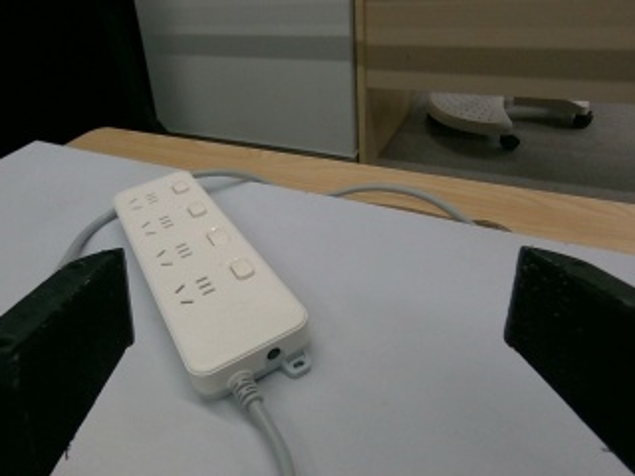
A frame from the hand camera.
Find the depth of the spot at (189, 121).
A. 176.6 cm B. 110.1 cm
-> A.
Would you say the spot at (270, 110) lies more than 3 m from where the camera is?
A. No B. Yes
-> A.
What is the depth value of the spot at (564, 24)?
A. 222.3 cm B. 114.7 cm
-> B.
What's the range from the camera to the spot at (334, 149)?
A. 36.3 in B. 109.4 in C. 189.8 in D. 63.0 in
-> D.
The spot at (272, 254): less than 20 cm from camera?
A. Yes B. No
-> B.
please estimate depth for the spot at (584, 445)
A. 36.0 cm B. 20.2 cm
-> B.
